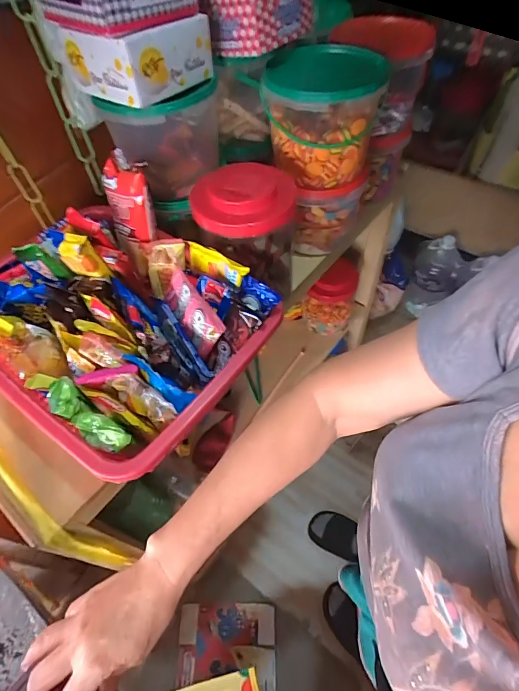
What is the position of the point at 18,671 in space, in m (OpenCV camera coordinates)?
(-0.217, 0.294, 0.340)

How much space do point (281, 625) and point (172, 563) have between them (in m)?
0.995

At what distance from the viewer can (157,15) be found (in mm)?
418

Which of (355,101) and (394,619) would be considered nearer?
(394,619)

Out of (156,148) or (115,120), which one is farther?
(156,148)

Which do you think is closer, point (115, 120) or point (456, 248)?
point (115, 120)

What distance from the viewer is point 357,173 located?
568 millimetres

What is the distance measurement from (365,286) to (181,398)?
31.12 inches

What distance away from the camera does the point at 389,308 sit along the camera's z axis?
1.574 meters

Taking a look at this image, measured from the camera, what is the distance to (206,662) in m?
1.035

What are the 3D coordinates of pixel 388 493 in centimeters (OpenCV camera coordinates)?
(9.6, 11.1, 28.3)

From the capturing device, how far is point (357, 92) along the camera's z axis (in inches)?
18.44

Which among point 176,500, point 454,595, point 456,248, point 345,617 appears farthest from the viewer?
point 456,248

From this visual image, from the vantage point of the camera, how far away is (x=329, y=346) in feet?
3.469

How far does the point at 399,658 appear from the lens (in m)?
0.241

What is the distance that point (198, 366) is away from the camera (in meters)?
0.488

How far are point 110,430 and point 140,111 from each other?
1.221ft

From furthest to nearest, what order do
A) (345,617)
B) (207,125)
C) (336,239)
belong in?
(345,617), (336,239), (207,125)

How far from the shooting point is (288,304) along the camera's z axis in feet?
2.047

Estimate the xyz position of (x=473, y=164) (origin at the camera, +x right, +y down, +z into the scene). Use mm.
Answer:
(746, -631, 1315)

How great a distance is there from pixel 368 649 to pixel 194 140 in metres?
0.783

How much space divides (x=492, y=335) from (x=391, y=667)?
0.745ft

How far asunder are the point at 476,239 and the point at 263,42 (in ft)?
3.895
